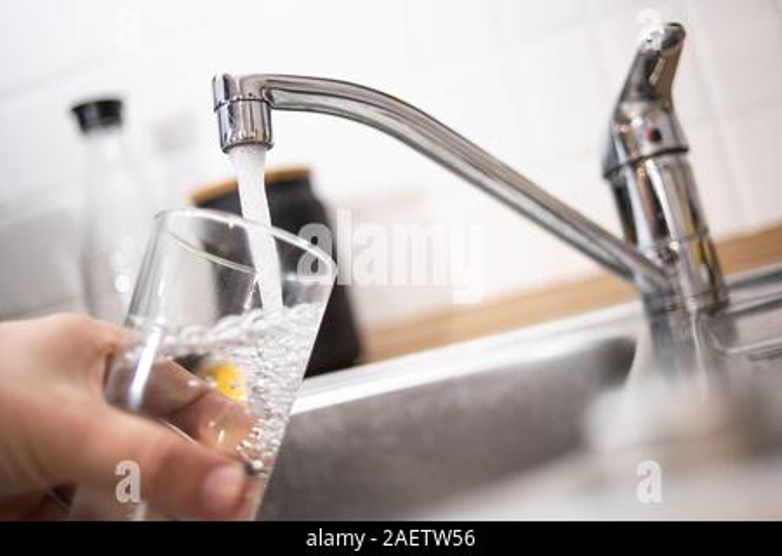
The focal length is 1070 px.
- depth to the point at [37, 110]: 79 centimetres.
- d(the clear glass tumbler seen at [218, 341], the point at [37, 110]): 46 centimetres.
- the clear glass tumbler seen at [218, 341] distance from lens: 40 centimetres.
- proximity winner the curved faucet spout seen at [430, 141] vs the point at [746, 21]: The curved faucet spout seen at [430, 141].
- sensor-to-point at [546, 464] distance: 64 centimetres.
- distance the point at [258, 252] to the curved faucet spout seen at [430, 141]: 15 centimetres.
